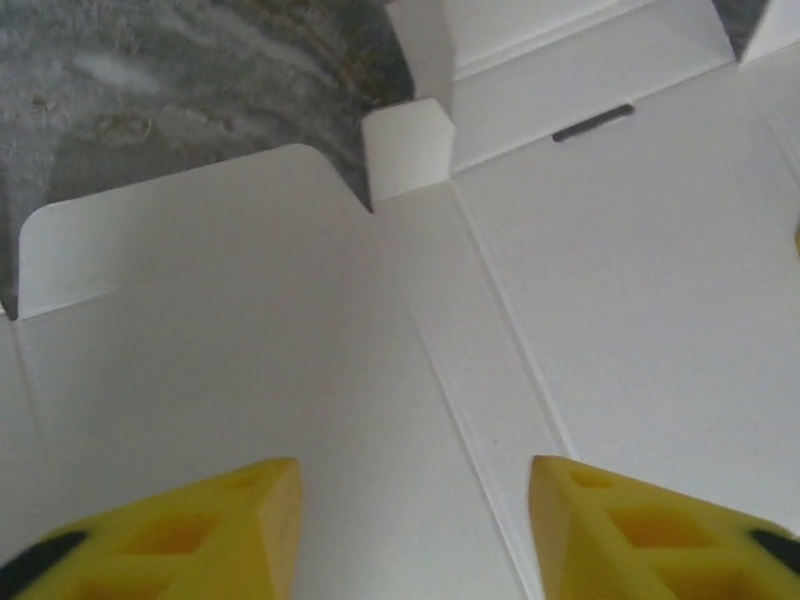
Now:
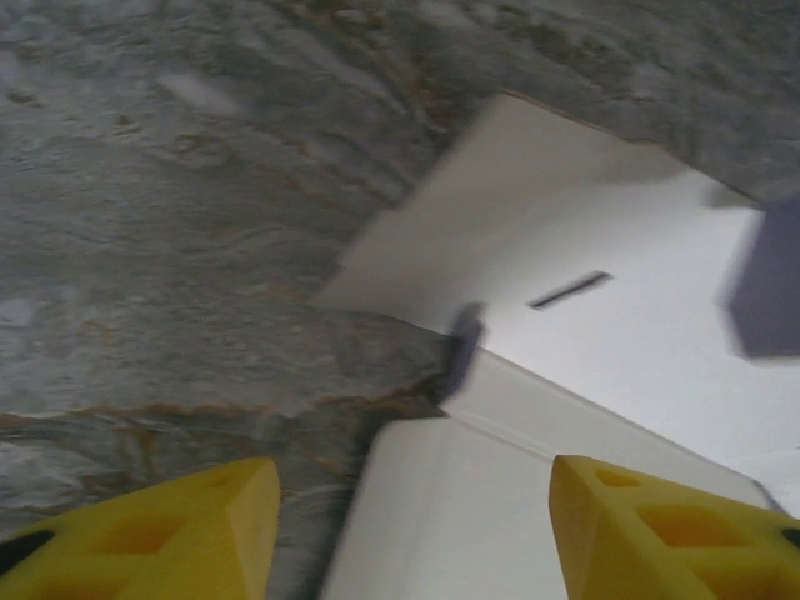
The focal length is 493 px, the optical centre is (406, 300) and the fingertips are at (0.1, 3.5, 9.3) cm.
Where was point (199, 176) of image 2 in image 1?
[120, 155]
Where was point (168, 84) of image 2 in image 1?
[85, 65]
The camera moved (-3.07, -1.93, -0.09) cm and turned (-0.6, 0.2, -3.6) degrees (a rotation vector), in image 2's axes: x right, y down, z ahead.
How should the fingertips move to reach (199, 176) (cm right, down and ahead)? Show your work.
Same point in image 1: (120, 155)
Lens distortion: small
Without the rotation = (120, 155) rotated by (0.6, -0.2, 3.6) degrees = (127, 131)
Parallax in x = 127 − 199 = -72 px
Pixels from centre = 127 − 406 = -279 px
Depth = (focal length × move right − pixels from centre × move ahead) / parallax = (493 × (-3.07) − (-279) × (-0.09)) / (-72) = (-1513.51 − 25.11) / (-72) = -1538.62 / (-72) = 21.4 cm
Right of the camera = (x − centre x) × depth / focal length = (199 − 406) × 21.4 / 493 = -9.0 cm
Down from the camera = (y − centre y) × depth / focal length = (176 − 300) × 21.4 / 493 = -5.4 cm
From the fingertips = (right, down, depth) − fingertips = (-9.0, -5.4, 21.4) − (0.1, 3.5, 9.3) = (-9.1, -8.9, 12.1) cm
Between the fingers? no
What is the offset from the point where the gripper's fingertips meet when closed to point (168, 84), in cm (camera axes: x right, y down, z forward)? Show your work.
Same point in image 1: (85, 65)
Lens distortion: small
Without the rotation = (85, 65) rotated by (0.6, -0.2, 3.6) degrees = (97, 38)
Parallax in x = 97 − 168 = -71 px
Pixels from centre = 97 − 406 = -309 px
Depth = (focal length × move right − pixels from centre × move ahead) / parallax = (493 × (-3.07) − (-309) × (-0.09)) / (-71) = (-1513.51 − 27.81) / (-71) = -1541.32 / (-71) = 21.7 cm
Right of the camera ≈ -10.6 cm
Down from the camera ≈ -9.7 cm
From the fingertips = (right, down, depth) − fingertips = (-10.6, -9.7, 21.7) − (0.1, 3.5, 9.3) = (-10.7, -13.2, 12.4) cm
Between the fingers? no
